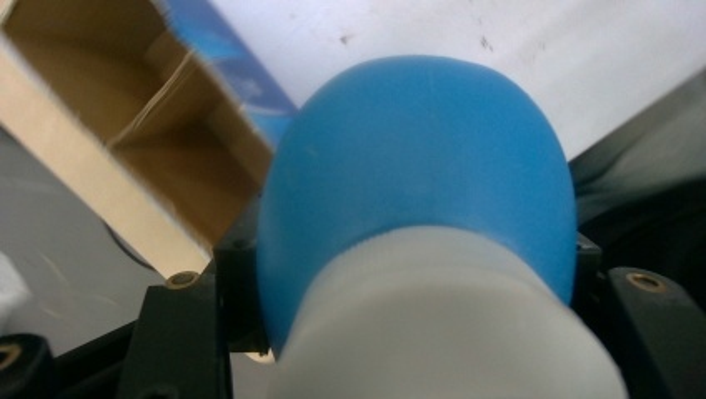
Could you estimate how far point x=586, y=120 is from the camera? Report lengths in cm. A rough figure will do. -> 39
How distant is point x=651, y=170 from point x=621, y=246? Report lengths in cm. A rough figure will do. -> 12
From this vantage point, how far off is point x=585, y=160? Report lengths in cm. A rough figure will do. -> 53
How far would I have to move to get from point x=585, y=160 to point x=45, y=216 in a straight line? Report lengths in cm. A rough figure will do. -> 164
